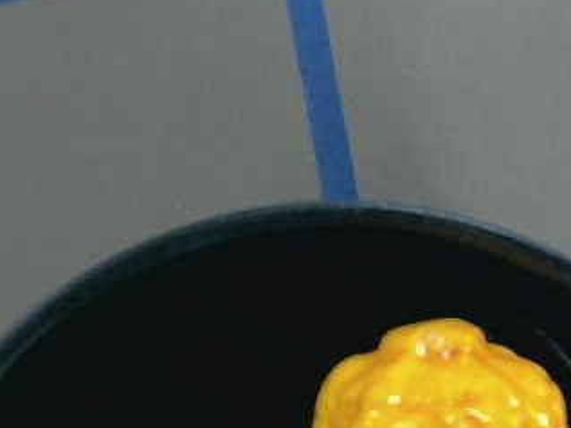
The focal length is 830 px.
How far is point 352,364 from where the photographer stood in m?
0.151

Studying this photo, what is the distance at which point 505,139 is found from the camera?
229 mm

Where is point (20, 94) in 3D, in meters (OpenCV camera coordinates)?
(-0.074, -0.034, 0.246)

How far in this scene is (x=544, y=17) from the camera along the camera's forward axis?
229mm

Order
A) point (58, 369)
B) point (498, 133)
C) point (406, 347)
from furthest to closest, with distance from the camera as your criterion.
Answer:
1. point (498, 133)
2. point (58, 369)
3. point (406, 347)

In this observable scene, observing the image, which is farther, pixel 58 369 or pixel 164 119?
pixel 164 119

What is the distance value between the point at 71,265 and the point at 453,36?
0.412 ft

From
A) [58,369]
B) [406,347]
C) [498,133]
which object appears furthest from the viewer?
[498,133]

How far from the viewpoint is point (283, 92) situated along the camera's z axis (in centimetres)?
23.7

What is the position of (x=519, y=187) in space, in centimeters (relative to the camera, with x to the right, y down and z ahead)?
(6.5, -0.7, 22.8)

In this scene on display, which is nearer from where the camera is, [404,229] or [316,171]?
[404,229]

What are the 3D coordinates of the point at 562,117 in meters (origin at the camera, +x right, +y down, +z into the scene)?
(0.078, -0.027, 0.227)

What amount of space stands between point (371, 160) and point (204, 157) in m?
0.047

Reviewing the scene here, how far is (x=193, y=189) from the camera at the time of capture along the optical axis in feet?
0.784

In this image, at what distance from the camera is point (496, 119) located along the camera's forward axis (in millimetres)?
230

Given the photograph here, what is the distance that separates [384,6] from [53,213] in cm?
11.0

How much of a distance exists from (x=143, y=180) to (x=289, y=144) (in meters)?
0.042

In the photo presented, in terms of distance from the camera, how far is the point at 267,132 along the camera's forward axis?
237mm

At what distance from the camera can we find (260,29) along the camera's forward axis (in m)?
0.239

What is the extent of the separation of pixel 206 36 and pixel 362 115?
50 millimetres

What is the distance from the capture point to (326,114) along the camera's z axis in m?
0.235
